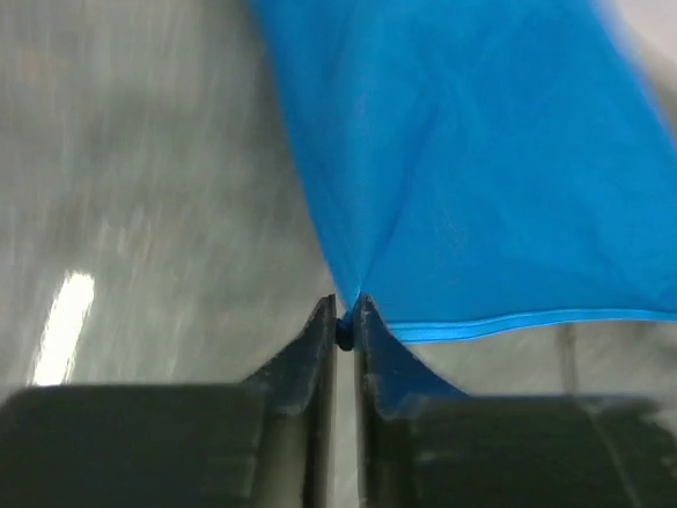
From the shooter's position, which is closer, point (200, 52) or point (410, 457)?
point (410, 457)

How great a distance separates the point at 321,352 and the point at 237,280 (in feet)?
0.924

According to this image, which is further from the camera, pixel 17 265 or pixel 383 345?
pixel 17 265

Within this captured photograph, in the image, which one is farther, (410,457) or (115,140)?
(115,140)

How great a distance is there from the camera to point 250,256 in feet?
1.219

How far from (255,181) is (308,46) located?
11.3 cm

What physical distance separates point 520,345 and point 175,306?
0.355 meters

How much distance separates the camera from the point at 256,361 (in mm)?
367

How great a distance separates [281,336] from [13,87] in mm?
262

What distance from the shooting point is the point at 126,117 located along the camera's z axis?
0.342 meters

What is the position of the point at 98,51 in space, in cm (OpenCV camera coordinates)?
(-17.8, -15.1, 33.8)

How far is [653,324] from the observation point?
0.584 meters

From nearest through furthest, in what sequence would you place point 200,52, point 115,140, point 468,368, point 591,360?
point 115,140 → point 200,52 → point 468,368 → point 591,360

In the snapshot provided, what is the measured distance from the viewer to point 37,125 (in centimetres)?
31.7

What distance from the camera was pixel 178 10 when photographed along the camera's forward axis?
0.364 metres

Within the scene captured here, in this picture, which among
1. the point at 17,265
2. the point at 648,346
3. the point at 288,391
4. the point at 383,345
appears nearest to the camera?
the point at 288,391

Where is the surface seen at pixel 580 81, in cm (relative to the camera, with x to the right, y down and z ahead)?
(22.3, -15.9, 40.7)

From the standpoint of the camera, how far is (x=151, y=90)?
351mm

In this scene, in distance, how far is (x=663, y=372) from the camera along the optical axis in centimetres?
59.1

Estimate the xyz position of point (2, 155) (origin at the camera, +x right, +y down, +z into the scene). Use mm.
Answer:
(-226, -66, 308)

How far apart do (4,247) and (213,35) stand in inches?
8.82

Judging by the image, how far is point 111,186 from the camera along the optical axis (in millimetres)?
333

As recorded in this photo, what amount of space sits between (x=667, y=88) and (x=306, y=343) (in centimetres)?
78.9
